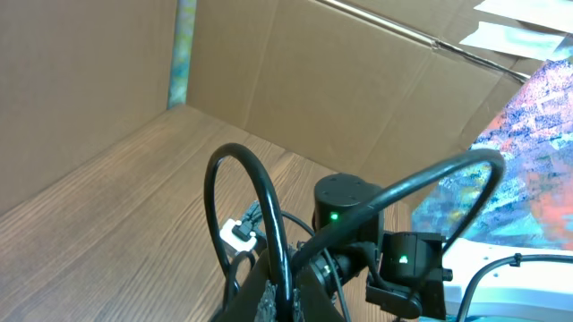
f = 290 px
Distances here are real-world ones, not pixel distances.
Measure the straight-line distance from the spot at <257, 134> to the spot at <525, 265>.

approx 76.6 cm

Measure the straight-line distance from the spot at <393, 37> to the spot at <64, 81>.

approx 68.6 cm

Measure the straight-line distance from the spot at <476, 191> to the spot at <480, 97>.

approx 30.0 cm

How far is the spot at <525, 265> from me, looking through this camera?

Depth: 25.9 cm.

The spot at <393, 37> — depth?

68.1 cm, roughly.

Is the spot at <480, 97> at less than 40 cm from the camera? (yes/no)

no

